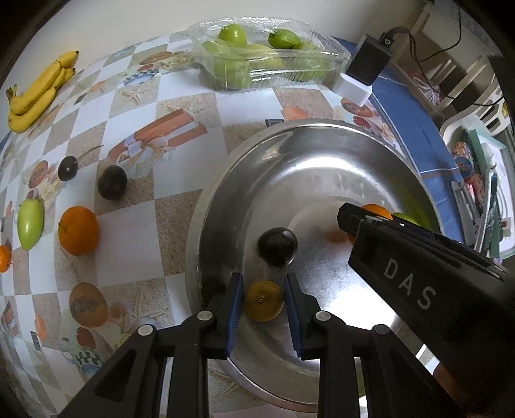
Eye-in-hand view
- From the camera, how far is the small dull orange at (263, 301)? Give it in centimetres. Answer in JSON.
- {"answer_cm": 11}
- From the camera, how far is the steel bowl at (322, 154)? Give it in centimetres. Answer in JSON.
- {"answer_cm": 16}
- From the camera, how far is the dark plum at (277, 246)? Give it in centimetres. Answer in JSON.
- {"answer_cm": 13}
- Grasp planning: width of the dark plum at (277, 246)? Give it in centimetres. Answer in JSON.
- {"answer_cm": 3}
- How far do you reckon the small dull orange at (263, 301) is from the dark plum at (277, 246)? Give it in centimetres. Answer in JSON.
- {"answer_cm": 4}
